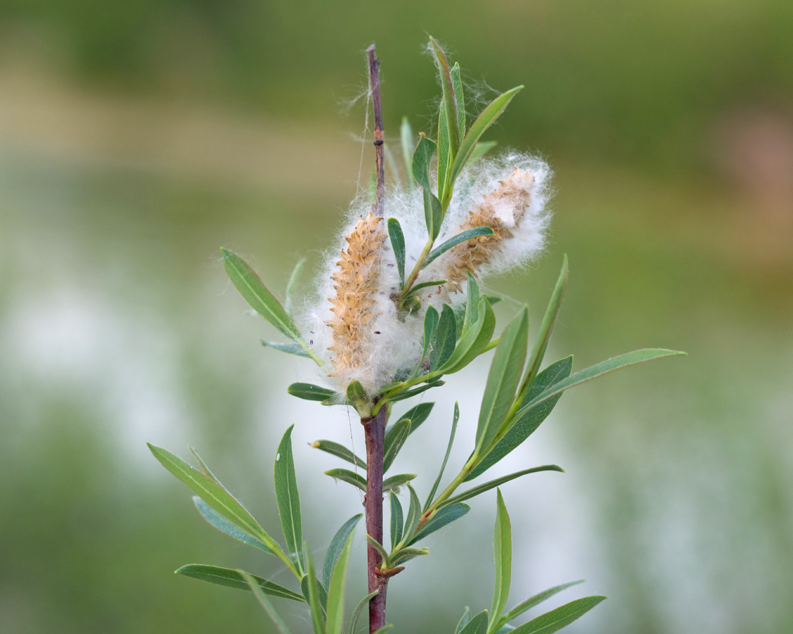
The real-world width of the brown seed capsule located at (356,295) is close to 7 mm.
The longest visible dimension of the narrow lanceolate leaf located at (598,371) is 27 mm.
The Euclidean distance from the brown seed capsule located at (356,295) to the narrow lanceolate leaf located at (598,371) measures 42 mm.
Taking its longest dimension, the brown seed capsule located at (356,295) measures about 29 mm.
